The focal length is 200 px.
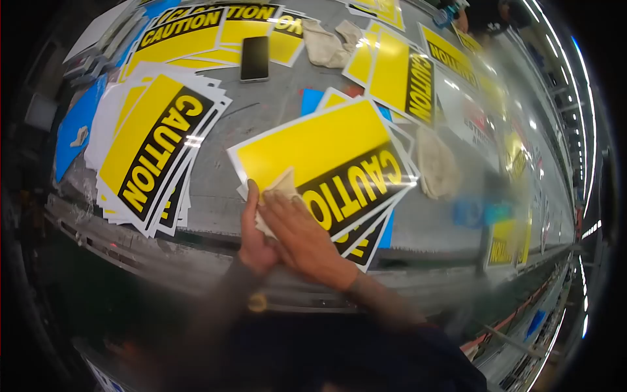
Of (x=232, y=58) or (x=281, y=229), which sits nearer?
(x=281, y=229)

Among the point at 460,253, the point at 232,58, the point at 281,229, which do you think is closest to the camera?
the point at 281,229

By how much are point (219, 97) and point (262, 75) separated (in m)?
0.111

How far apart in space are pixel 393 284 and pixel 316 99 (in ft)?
1.581

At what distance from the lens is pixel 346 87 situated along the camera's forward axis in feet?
1.437

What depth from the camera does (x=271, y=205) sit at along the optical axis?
0.339 metres

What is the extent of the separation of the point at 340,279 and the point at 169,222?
0.369 m

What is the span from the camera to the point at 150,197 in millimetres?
350

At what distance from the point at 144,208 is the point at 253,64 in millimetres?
424

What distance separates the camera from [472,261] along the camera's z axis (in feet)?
1.583

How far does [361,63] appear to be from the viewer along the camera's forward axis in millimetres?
443

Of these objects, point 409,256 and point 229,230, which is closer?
point 229,230

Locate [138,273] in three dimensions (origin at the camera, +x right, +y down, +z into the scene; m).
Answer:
(-0.421, 0.188, 0.338)

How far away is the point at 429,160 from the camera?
18.47 inches

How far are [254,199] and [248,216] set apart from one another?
0.030 meters

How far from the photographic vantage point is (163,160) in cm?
35.8

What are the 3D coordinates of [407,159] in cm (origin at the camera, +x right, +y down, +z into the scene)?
(23.8, -9.1, 43.3)

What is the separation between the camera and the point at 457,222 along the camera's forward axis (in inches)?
18.87

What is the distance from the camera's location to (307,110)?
0.418 metres

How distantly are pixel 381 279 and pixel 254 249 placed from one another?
30.2 centimetres

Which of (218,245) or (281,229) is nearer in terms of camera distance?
(281,229)

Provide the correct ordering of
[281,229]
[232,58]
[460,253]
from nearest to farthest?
[281,229], [232,58], [460,253]

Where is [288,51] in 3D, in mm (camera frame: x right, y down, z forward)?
(-51, -380, 419)
